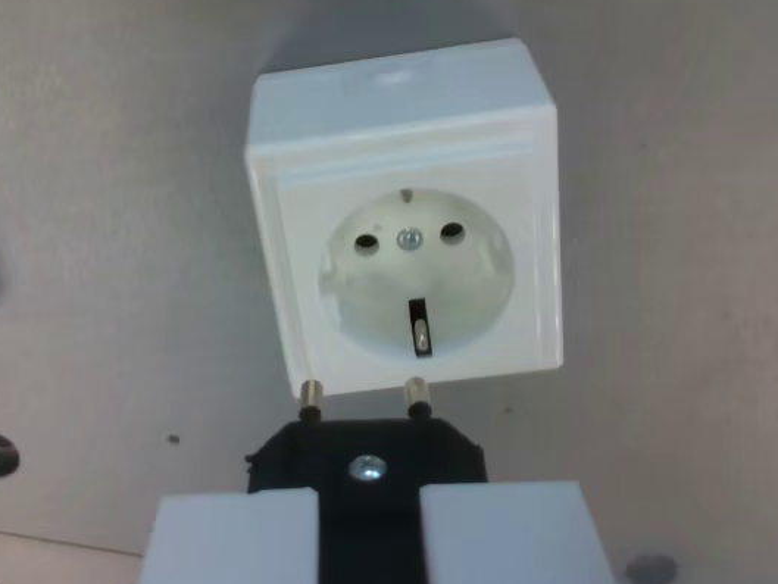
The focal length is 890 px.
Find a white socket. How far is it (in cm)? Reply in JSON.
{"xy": [405, 169], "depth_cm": 17.2}
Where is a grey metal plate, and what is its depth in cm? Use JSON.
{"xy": [68, 56], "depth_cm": 21.0}
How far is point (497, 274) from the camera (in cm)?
18.8
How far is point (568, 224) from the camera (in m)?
0.233
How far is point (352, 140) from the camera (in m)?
0.172
